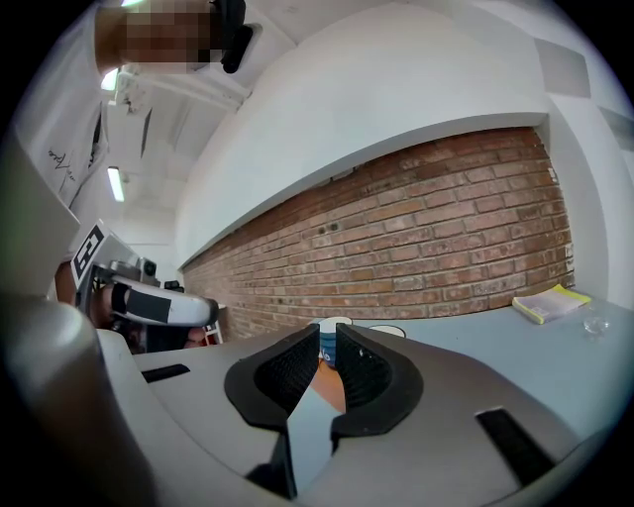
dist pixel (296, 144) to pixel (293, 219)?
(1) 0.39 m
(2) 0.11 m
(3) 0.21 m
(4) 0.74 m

1

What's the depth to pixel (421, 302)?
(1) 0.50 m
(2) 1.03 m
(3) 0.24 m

1

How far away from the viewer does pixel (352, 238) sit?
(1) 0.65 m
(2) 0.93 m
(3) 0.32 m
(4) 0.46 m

1

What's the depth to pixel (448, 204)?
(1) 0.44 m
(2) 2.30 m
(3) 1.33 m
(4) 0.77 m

1

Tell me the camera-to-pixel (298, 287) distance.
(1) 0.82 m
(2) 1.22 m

1

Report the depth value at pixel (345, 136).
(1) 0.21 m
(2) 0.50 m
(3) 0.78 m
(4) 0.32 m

2

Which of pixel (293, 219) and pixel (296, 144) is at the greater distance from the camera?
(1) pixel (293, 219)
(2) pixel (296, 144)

1

